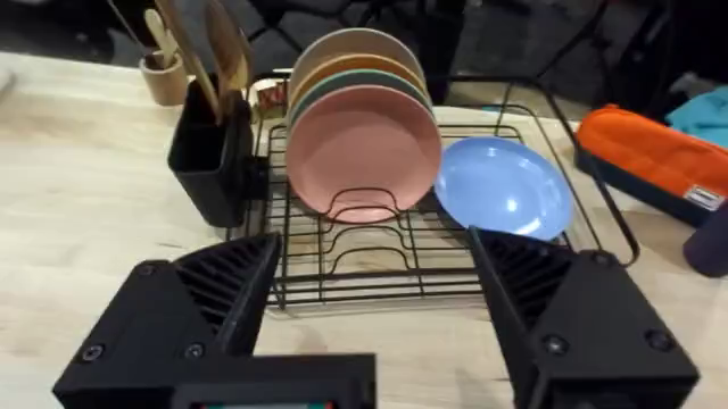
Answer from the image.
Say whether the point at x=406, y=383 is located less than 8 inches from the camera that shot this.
No.

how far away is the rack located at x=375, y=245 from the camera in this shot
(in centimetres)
I'd say 50.2 centimetres.

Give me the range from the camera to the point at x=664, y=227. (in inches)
Maybe 21.9 inches.

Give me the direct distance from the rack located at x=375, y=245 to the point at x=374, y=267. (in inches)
About 1.2 inches apart.

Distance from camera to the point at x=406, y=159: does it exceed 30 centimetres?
Yes.

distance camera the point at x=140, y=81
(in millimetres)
About 662 millimetres from the camera.

